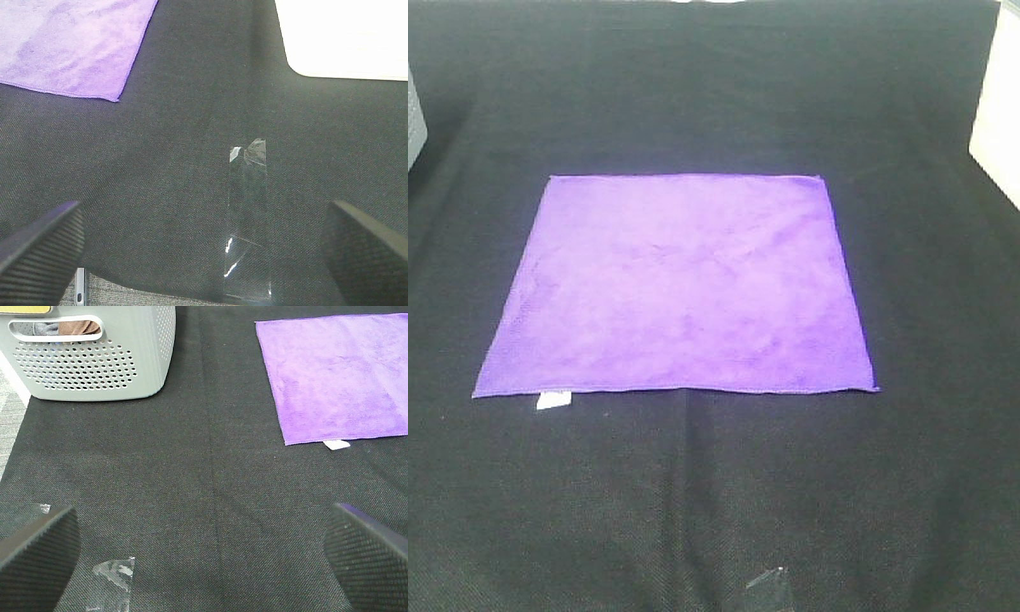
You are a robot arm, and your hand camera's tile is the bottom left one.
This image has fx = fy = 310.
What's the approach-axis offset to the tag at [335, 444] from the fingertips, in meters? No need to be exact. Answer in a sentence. Along the tool axis, the tag at [335, 444] sits beyond the tool tip by 0.23 m.
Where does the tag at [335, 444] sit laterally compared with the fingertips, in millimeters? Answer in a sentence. The lateral shift required before the jaws line up with the tag at [335, 444] is 155 mm to the right.
